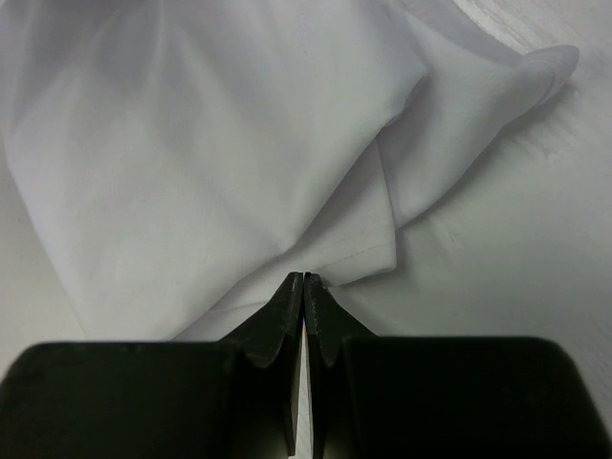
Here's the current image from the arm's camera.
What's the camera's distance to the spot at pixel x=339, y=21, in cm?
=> 13.0 centimeters.
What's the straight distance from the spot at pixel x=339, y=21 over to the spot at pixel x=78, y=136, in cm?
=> My estimate is 13.1 centimeters.
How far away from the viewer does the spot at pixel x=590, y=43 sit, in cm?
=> Its depth is about 11.2 centimeters.
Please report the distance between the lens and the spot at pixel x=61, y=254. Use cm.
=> Around 17.7 centimeters.
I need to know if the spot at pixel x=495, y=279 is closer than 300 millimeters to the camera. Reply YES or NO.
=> YES
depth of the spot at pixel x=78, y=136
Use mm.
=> The spot at pixel x=78, y=136 sits about 177 millimeters away.
